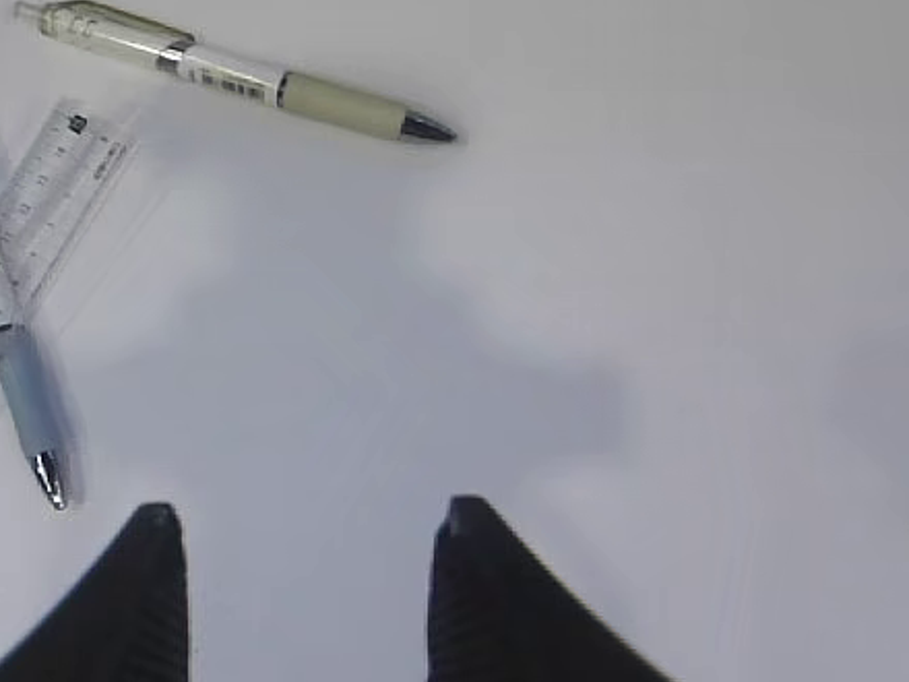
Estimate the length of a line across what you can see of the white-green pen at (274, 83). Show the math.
Real size ≈ 15.0 cm
Edge pixels: (18, 2), (451, 140)
Size in pixels = √((451 - 18)² + (140 - 2)²) = 454 px
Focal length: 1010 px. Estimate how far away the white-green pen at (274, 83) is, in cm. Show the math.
Distance = focal length · real size / size in pixels = 1010 · 15.0 / 454 = 33.4 cm
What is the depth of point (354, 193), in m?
0.303
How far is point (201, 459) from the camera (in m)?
0.289
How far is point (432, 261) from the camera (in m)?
0.294
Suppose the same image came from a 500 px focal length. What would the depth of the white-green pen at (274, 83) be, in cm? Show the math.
Distance = focal length · real size / size in pixels = 500 · 15.0 / 454 = 16.5 cm
